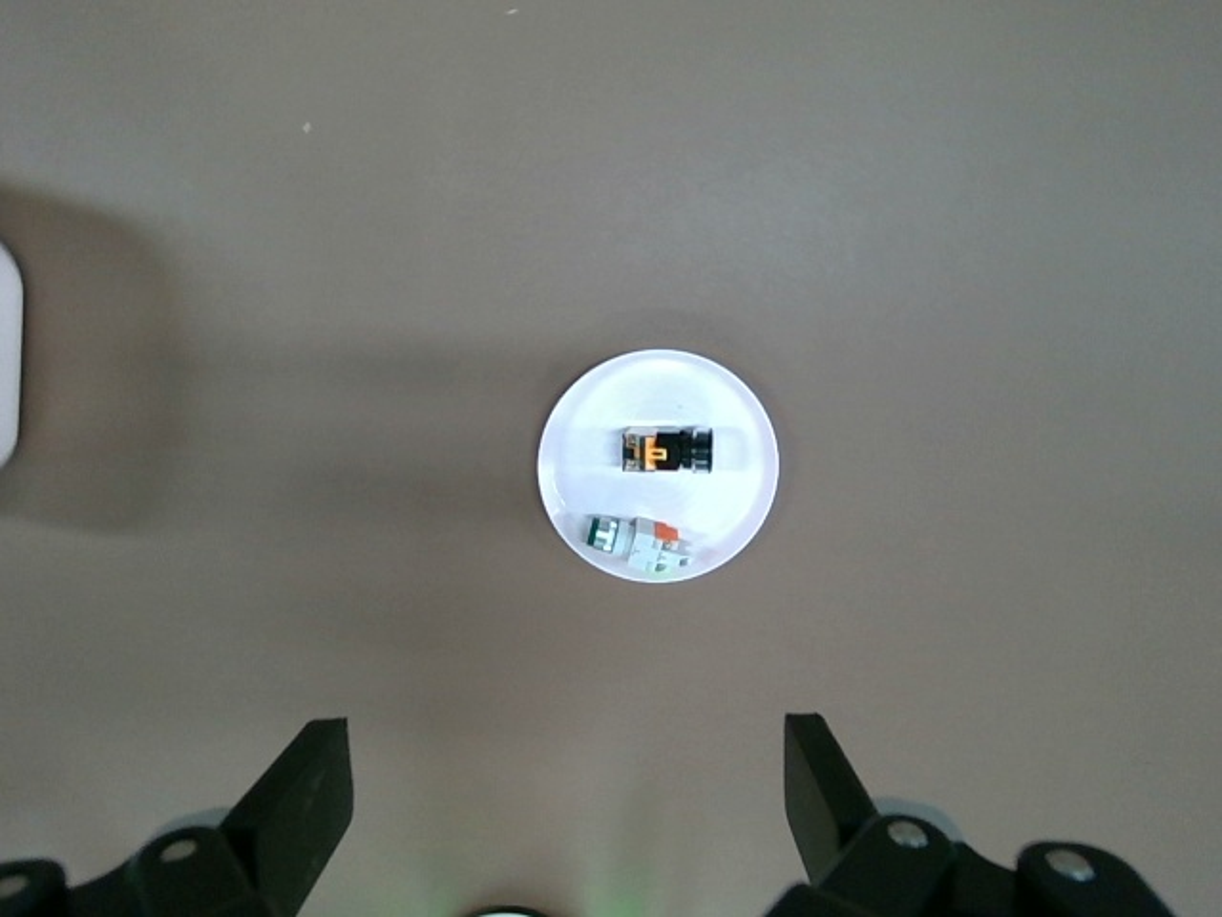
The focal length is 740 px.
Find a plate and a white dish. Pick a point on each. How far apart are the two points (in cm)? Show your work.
Plate: at (718, 507), depth ≈ 59.0 cm
White dish: at (14, 329), depth ≈ 54.3 cm
Gap across the image ≈ 54.5 cm
Depth gap = 59.0 - 54.3 = 4.7 cm
Total distance = √(gap across the image² + depth gap²) = √(54.5² + 4.7²) = 54.7 cm
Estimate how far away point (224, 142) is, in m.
0.532
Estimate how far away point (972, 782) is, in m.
0.654
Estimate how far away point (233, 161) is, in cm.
53.5
